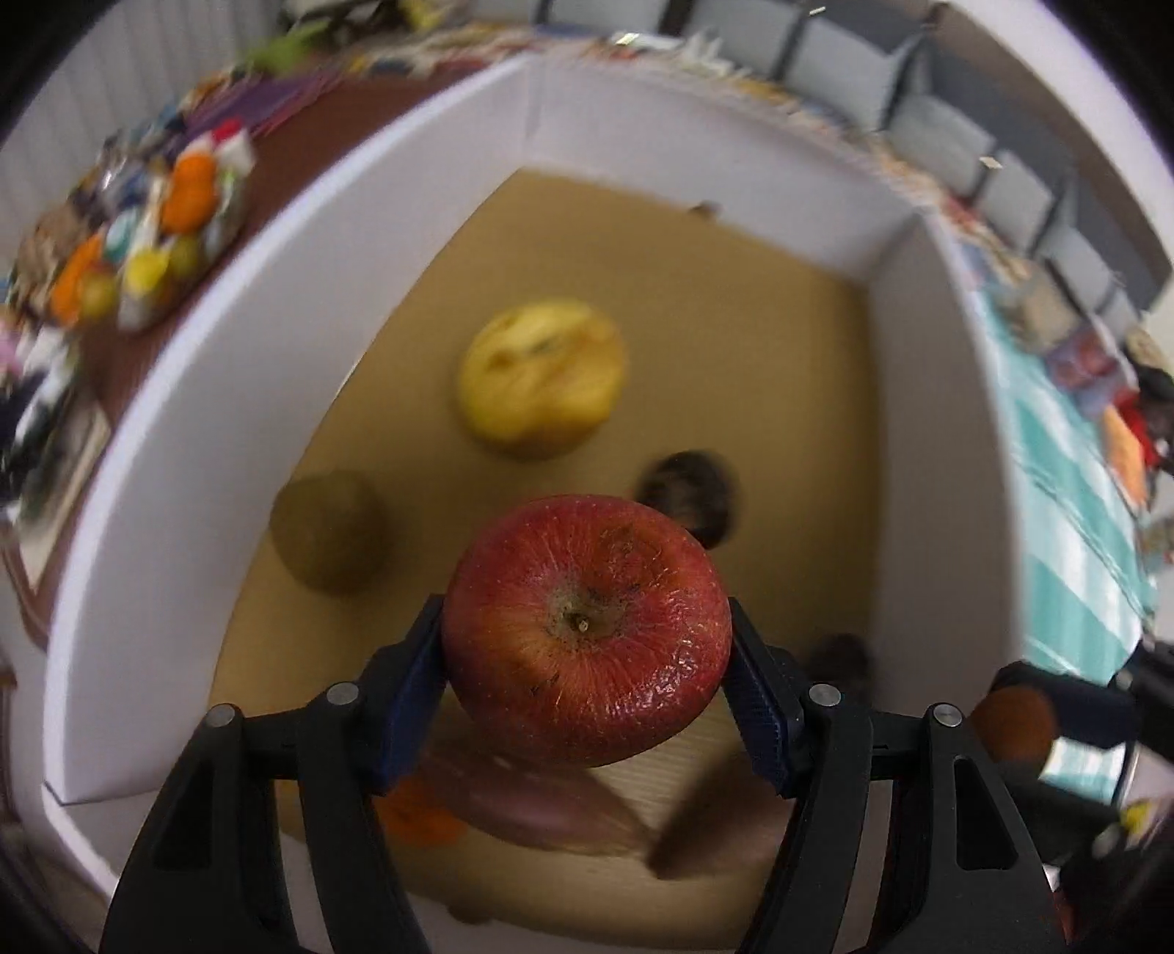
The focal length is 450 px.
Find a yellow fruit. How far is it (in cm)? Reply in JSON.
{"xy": [544, 372], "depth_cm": 15.8}
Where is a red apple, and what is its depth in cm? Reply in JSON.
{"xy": [585, 624], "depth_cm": 8.5}
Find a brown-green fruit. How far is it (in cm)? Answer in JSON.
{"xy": [328, 521], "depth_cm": 13.8}
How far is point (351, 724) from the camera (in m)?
0.063
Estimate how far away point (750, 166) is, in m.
0.240
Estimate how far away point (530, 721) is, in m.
0.077
